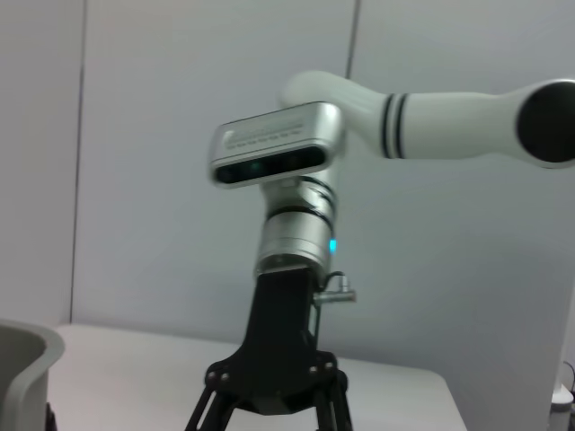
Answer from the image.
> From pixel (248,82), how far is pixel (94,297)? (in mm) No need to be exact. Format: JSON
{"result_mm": 412}
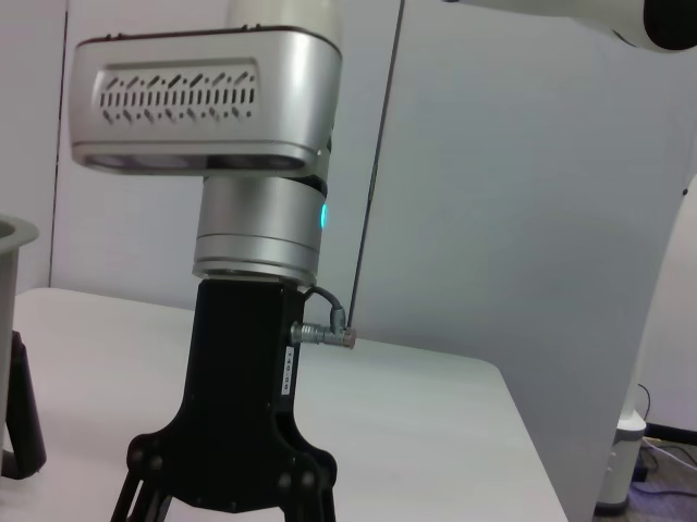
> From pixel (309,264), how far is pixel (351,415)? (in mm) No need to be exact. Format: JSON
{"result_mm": 376}
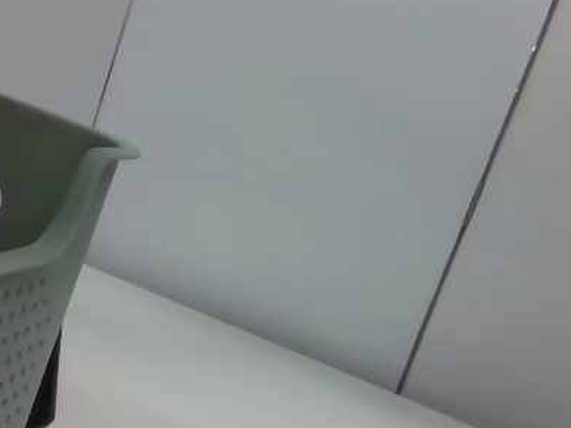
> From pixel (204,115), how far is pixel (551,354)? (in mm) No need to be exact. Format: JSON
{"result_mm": 405}
